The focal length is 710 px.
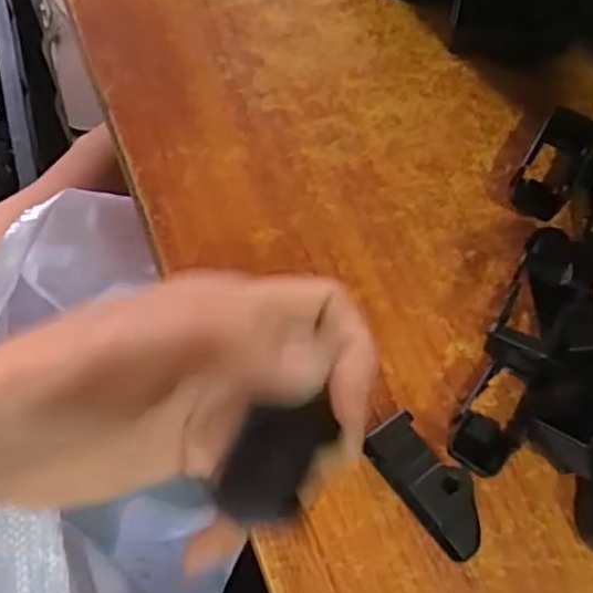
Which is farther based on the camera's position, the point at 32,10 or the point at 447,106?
the point at 32,10

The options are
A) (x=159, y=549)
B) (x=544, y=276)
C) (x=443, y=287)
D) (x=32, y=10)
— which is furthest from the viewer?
(x=32, y=10)

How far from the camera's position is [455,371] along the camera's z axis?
26.7 cm

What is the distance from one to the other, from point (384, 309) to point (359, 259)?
0.89 inches

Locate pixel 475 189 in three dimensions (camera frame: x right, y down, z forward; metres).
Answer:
(0.074, -0.044, 0.294)

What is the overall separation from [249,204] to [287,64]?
0.071m

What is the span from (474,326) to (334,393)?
4.03 inches

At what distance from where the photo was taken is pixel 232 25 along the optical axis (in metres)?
0.318

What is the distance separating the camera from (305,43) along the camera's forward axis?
318mm

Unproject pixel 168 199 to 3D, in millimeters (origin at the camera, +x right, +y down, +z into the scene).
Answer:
(-51, -39, 285)

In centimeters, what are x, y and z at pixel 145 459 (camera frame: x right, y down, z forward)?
(-4.7, 5.0, 21.7)

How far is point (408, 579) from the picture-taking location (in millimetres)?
240

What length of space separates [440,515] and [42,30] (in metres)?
0.989

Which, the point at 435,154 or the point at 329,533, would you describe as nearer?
the point at 329,533

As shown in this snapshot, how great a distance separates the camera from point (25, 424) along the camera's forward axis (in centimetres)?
17.3

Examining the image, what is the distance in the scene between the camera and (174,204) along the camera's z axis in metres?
0.284

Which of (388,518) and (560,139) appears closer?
(388,518)

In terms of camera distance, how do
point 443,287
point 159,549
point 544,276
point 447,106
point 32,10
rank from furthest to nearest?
point 32,10
point 159,549
point 447,106
point 443,287
point 544,276

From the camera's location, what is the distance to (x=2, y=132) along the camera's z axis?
660 mm

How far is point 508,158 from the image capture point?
0.300 meters

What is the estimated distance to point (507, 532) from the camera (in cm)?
24.7

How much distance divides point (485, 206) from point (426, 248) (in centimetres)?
3.2
